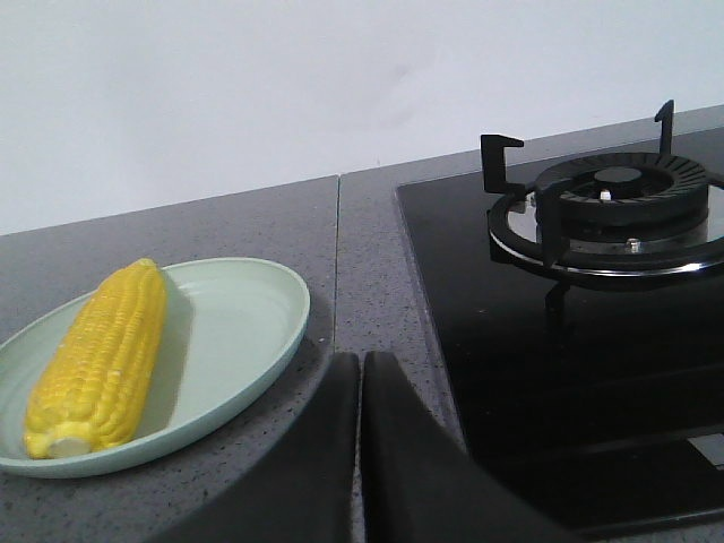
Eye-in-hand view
The camera is separated from the point at (657, 196) by 356 millimeters.
Comparing the point at (309, 488) and the green plate at (244, 329), the smaller distance from the camera belongs to the point at (309, 488).
Relative to the camera, the point at (208, 376) is deeper than the point at (341, 494) by 244 millimeters.
Judging by eye, the point at (119, 315) is 308 millimeters from the camera.
